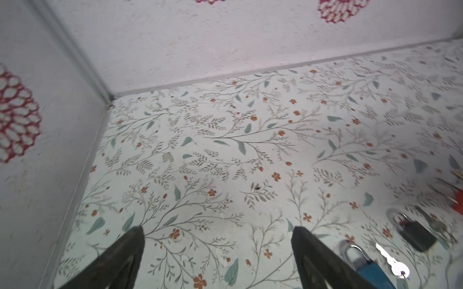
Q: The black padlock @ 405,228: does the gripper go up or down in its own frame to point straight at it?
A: down
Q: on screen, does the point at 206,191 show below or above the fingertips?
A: above
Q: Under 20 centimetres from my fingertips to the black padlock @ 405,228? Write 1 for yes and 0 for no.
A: 0
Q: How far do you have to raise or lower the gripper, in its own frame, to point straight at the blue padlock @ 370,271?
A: down 15.3 centimetres
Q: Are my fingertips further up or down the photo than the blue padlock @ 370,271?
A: up
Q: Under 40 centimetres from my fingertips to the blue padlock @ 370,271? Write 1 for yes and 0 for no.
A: 1
